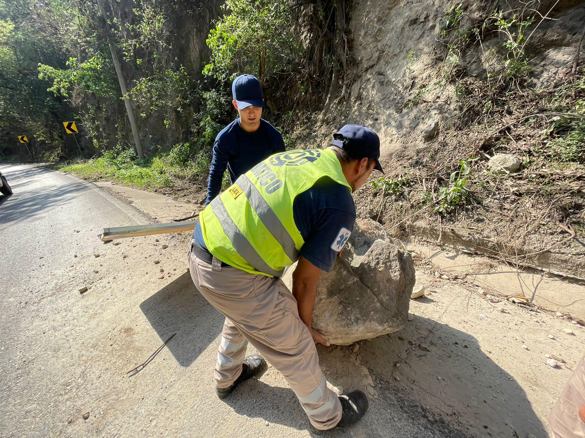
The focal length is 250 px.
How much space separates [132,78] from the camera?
1512cm

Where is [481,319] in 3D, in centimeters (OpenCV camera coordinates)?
(174, 93, 232)

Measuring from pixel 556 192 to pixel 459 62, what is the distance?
2.60 m

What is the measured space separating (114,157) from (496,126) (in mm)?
17932

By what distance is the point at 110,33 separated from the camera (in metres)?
12.5

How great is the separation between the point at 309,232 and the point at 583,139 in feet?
11.9

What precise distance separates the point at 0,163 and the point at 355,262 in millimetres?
41631

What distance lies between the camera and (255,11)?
6250 mm

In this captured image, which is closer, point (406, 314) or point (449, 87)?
point (406, 314)

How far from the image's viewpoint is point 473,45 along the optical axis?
3.97m

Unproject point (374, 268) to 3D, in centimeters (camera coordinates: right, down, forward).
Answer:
(64, 39, 198)

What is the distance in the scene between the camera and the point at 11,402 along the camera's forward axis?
5.97 feet

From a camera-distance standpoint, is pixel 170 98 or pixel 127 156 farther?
pixel 127 156

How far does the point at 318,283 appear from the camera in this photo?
6.26 ft

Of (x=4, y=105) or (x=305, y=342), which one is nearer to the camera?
(x=305, y=342)

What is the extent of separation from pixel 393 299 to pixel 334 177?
1.19m

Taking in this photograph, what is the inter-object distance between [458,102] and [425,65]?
3.52 ft

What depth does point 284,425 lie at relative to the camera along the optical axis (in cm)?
159

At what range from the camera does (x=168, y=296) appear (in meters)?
2.84

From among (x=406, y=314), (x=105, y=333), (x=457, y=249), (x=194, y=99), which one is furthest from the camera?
(x=194, y=99)

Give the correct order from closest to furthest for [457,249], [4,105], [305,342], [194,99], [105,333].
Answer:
1. [305,342]
2. [105,333]
3. [457,249]
4. [194,99]
5. [4,105]

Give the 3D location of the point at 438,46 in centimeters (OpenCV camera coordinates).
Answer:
(253, -299, 435)

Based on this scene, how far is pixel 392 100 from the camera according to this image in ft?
15.7
